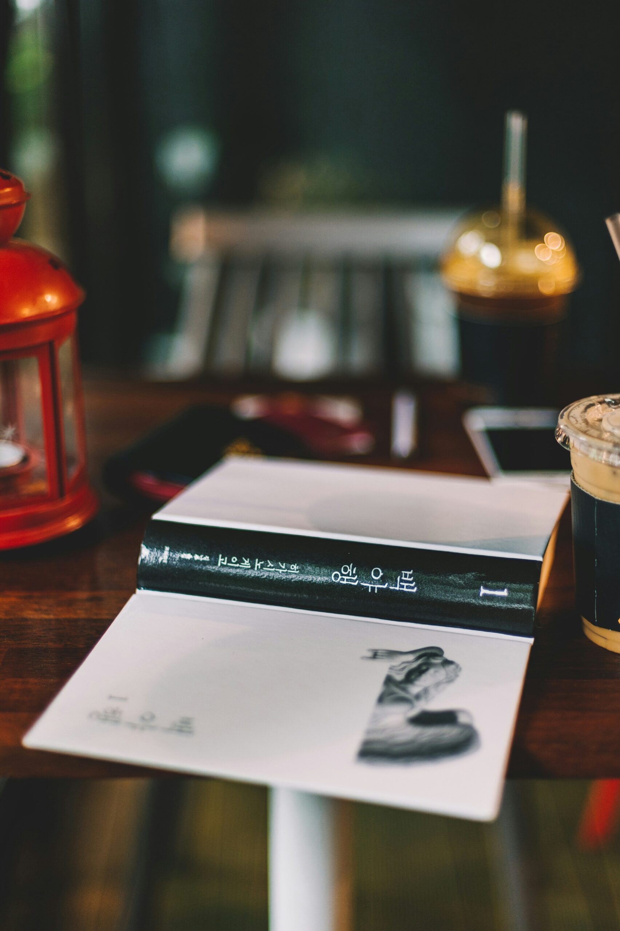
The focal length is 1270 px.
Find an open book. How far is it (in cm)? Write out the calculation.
Pixel: (322, 634)
Endpoints: (24, 738), (538, 593)
Span in pixels = √((538 - 24)² + (738 - 593)²) = 534 px
Real span ≈ 25.1 cm
Distance from the camera = focal length · real span / span in pixels = 1270 · 25.1 / 534 = 59.7 cm
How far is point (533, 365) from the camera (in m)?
0.919
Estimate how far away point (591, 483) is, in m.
0.586
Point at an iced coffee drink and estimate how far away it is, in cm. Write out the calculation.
Pixel: (511, 288)
Endpoints: (511, 112), (511, 402)
Span in pixels = 402 - 112 = 290 px
Real span ≈ 20.8 cm
Distance from the camera = focal length · real span / span in pixels = 1270 · 20.8 / 290 = 91.1 cm
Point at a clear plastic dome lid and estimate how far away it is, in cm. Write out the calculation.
Pixel: (509, 256)
Endpoints: (444, 251), (576, 262)
Span in pixels = √((576 - 444)² + (262 - 251)²) = 132 px
Real span ≈ 9.4 cm
Distance from the camera = focal length · real span / span in pixels = 1270 · 9.4 / 132 = 90.4 cm
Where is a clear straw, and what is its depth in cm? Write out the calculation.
Pixel: (514, 170)
Endpoints: (513, 235), (516, 110)
Span in pixels = √((516 - 513)² + (235 - 110)²) = 125 px
Real span ≈ 9.0 cm
Distance from the camera = focal length · real span / span in pixels = 1270 · 9.0 / 125 = 91.4 cm
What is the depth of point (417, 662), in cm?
58.1
